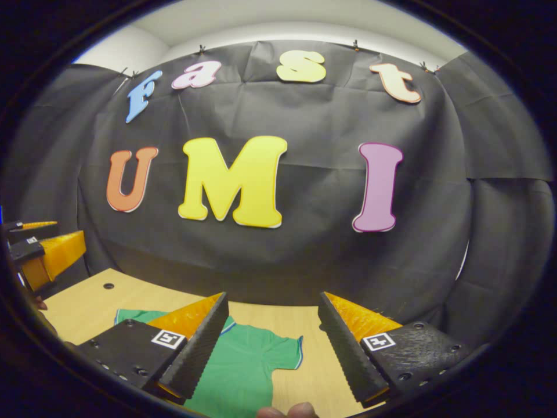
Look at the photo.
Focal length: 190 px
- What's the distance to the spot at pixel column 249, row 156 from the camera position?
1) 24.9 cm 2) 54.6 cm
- 2) 54.6 cm
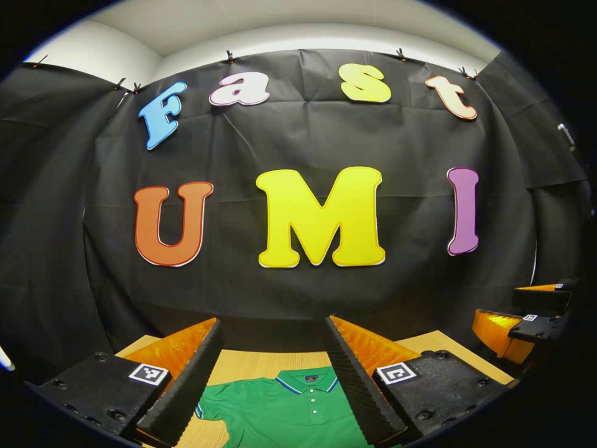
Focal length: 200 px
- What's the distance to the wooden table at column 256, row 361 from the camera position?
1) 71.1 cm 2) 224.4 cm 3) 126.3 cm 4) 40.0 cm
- 4) 40.0 cm
